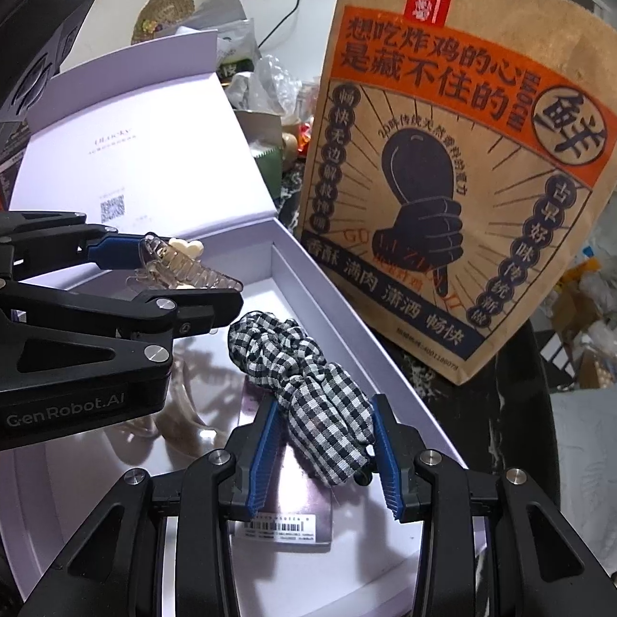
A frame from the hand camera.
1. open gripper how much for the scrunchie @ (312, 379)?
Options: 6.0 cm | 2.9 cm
2.9 cm
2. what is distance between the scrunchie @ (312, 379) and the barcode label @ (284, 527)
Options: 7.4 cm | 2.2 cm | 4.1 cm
7.4 cm
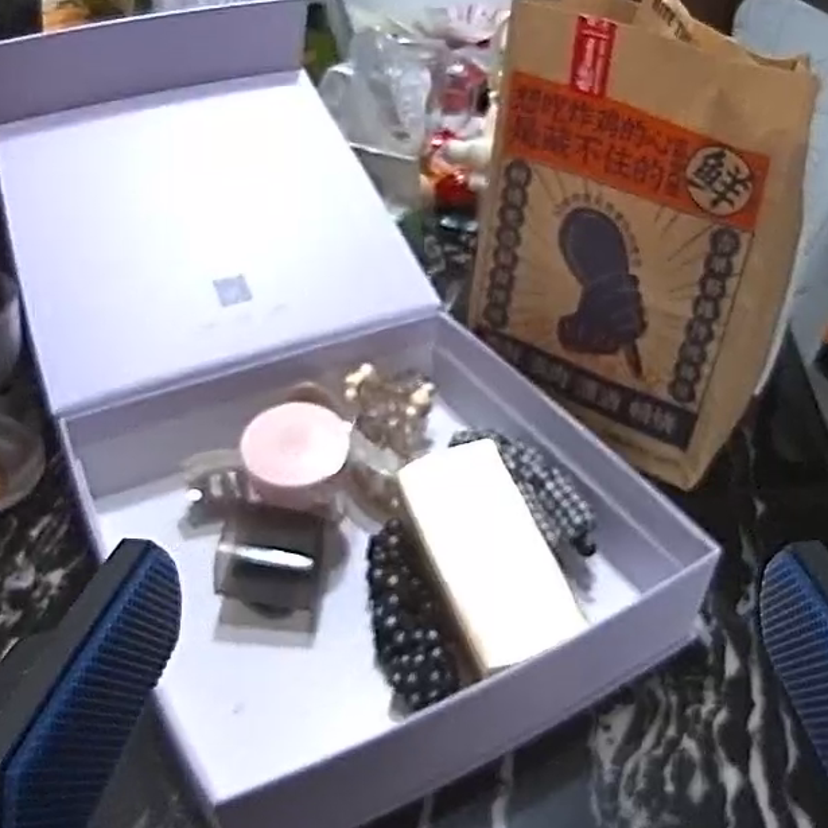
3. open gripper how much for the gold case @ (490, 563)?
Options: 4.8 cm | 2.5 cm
4.8 cm
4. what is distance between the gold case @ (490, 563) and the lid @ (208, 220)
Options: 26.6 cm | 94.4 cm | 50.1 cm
26.6 cm
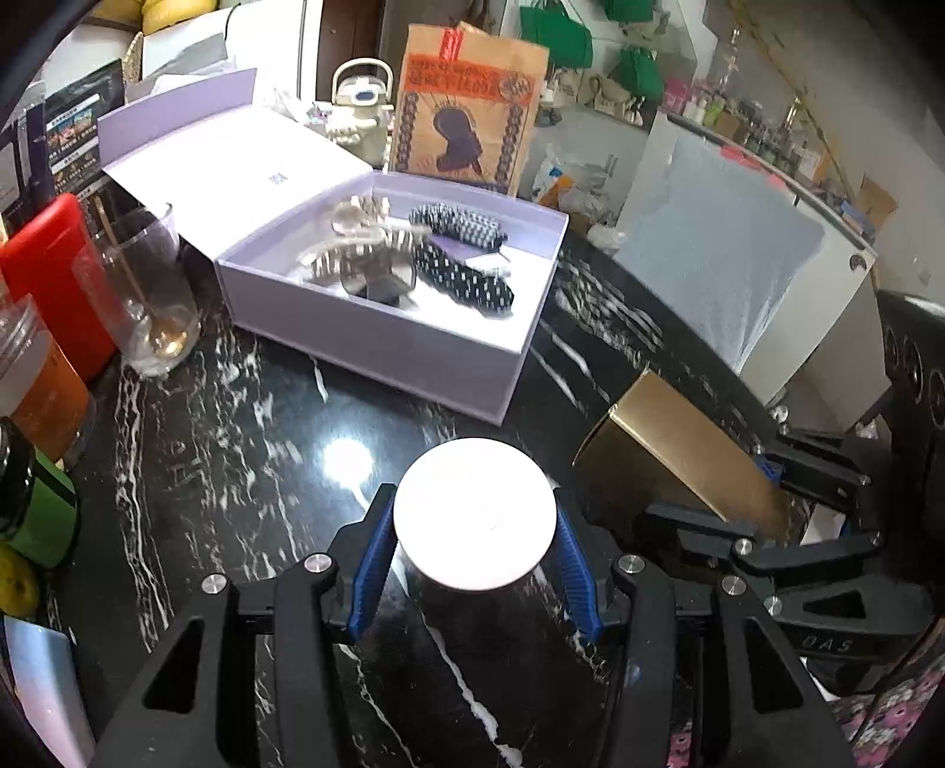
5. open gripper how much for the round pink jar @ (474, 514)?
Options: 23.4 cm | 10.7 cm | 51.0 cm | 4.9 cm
4.9 cm
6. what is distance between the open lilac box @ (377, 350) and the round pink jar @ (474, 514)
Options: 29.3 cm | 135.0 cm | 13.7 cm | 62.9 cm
13.7 cm
